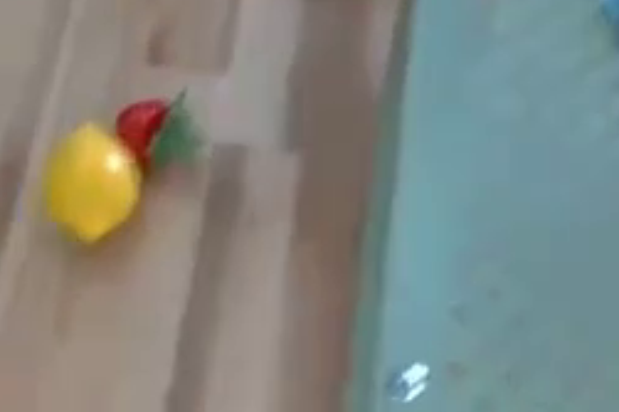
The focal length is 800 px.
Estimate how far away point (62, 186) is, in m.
0.351
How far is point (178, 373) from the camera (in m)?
0.364
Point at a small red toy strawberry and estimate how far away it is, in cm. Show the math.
Position in the image: (159, 129)
Opposite edges: (127, 142), (193, 121)
Size in the image = √((193 - 127)² + (142 - 121)²) = 69 px
True size ≈ 3.5 cm
Distance = focal length × true size / size in the image = 800 × 3.5 / 69 = 40.6 cm
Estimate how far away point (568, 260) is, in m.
0.229
